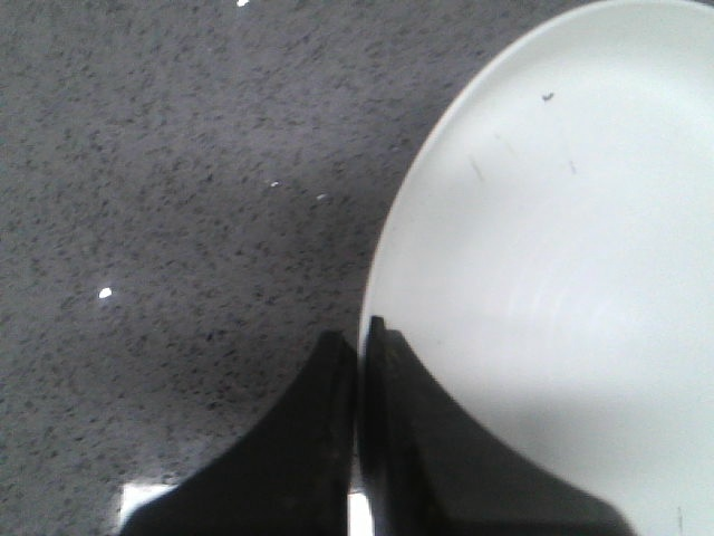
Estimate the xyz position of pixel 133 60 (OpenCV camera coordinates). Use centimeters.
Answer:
(-10.7, -8.7, 26.2)

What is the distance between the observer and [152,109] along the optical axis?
257mm

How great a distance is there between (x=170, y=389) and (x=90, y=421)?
0.107 feet

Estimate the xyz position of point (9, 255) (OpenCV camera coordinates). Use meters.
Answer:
(-0.149, 0.005, 0.236)

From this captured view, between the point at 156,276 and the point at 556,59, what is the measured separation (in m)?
0.18

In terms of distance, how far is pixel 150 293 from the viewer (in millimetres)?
238

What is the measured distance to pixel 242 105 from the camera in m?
0.26

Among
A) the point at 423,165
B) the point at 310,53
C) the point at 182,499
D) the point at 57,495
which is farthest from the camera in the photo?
the point at 310,53

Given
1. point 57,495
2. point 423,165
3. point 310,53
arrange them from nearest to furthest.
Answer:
point 423,165
point 57,495
point 310,53

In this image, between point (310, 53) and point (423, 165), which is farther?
point (310, 53)

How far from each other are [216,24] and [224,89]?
0.116ft

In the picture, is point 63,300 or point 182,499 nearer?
point 182,499

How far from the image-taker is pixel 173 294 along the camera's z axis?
23.9 cm

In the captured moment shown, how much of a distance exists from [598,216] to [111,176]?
0.665 feet

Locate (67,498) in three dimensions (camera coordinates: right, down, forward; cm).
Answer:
(-11.4, 10.0, 21.7)

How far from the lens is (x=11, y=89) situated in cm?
25.3

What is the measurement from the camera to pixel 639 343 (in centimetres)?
17.6

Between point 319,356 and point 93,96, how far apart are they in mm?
209

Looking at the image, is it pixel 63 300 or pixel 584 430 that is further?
pixel 63 300

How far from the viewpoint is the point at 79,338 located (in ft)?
0.76

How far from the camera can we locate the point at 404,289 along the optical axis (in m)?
0.15

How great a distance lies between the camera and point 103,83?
25.8cm
